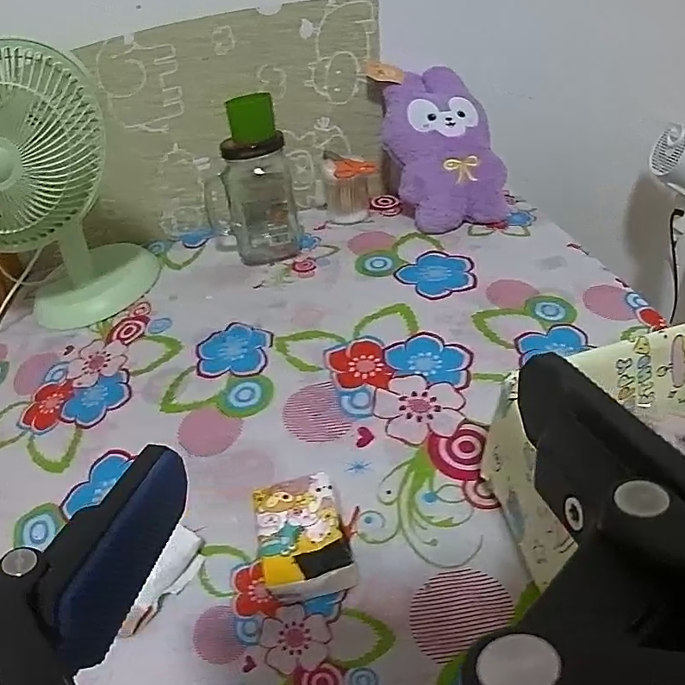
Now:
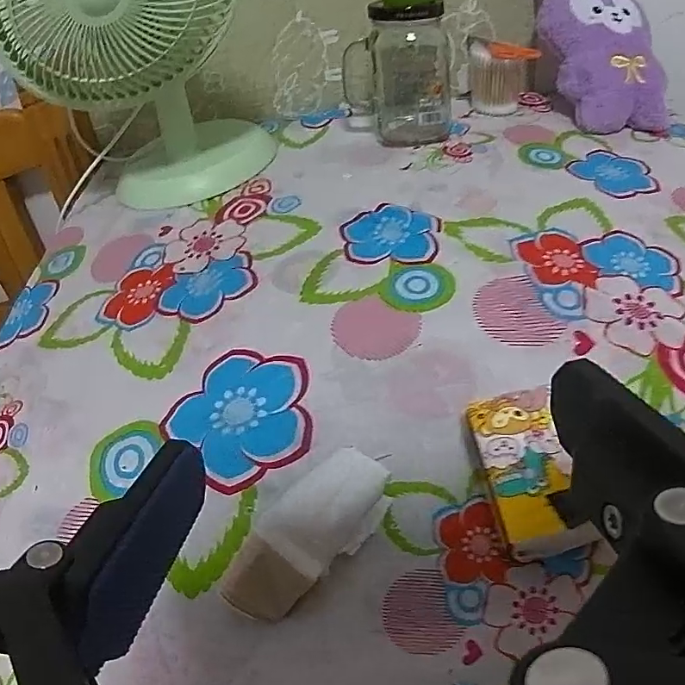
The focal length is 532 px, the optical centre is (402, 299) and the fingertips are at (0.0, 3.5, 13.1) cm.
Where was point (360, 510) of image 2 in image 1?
[180, 565]
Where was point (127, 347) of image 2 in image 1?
[38, 448]
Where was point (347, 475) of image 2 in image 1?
[173, 541]
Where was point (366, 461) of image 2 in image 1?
[185, 532]
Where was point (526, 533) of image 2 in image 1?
[278, 583]
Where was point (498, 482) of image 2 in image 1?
[263, 546]
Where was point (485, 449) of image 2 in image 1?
[259, 522]
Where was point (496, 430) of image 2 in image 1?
[268, 509]
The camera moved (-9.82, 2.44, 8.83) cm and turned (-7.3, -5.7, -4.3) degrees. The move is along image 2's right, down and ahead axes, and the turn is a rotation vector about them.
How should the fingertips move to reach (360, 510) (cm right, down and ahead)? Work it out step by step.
Match in image 1: (180, 565)
Lens distortion: too large to triangulate
Depth ≈ 20.7 cm
Right of the camera ≈ -1.7 cm
Down from the camera ≈ 8.7 cm
Offset = (right, down, depth) − fingertips = (-1.7, 8.7, 20.7) − (0.0, 3.5, 13.1) = (-1.7, 5.2, 7.6) cm
Between the fingers? no
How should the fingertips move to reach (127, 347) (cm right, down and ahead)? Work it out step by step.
Match in image 1: (38, 448)
Lens distortion: too large to triangulate
Depth ≈ 31.0 cm
Right of the camera ≈ -17.8 cm
Down from the camera ≈ 3.1 cm
Offset = (right, down, depth) − fingertips = (-17.8, 3.1, 31.0) − (0.0, 3.5, 13.1) = (-17.8, -0.4, 17.9) cm
Between the fingers? no
